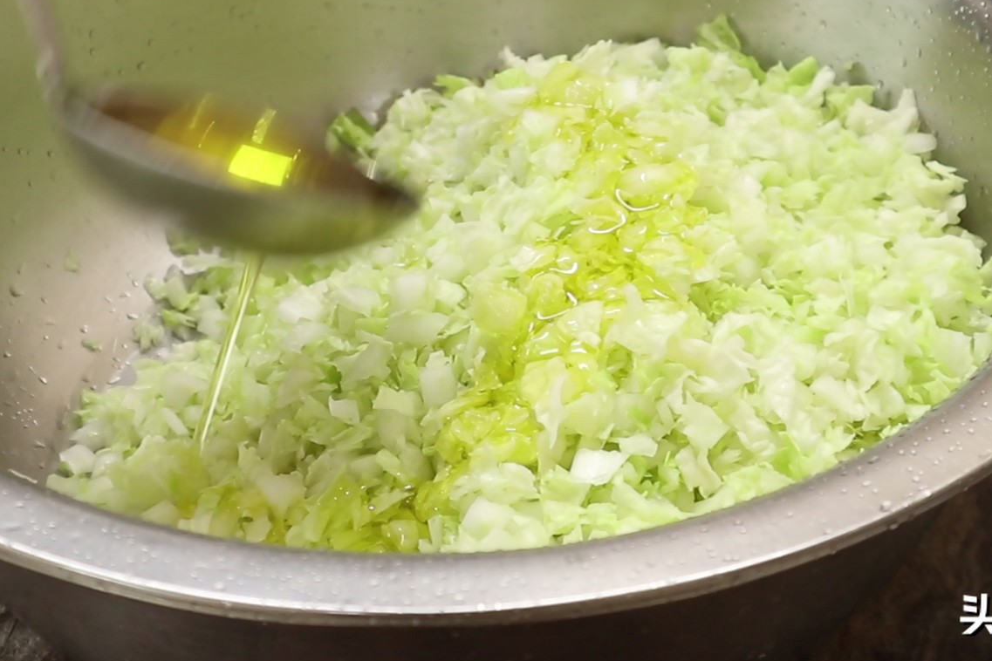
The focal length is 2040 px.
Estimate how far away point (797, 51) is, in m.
0.52
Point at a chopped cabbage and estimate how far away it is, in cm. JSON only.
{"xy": [564, 314], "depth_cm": 44.7}
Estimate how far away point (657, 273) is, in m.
0.46
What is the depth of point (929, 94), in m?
0.48
